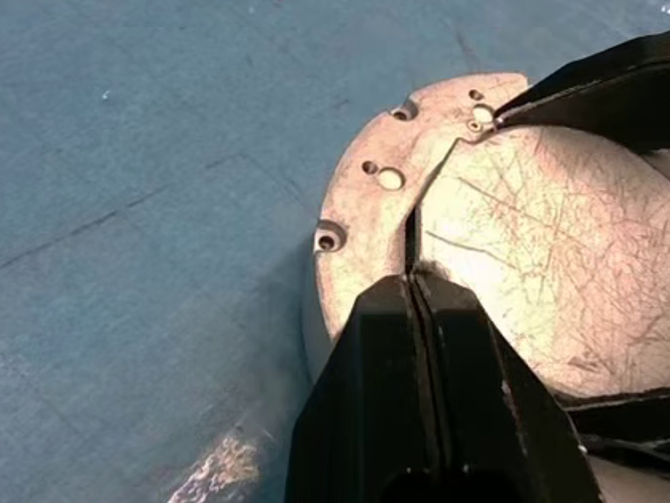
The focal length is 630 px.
Let me know whether the point at (563, 462) is farther from the camera than 10 cm.
no
Which one is farther, camera-wise: the point at (334, 380) or the point at (21, 241)?
point at (21, 241)
What's the depth to the motor housing at pixel (326, 304)? (in centimeters) Round it. Just the number.
11
I need to know: is the point at (536, 420) over 4 cm from the camera?
yes
Could you check if the point at (233, 269) is closer to the camera than 8 cm?
no
How far is the point at (334, 380) to the motor housing at pixel (326, 304)? (in centimeters) Round it. Just the number.
3
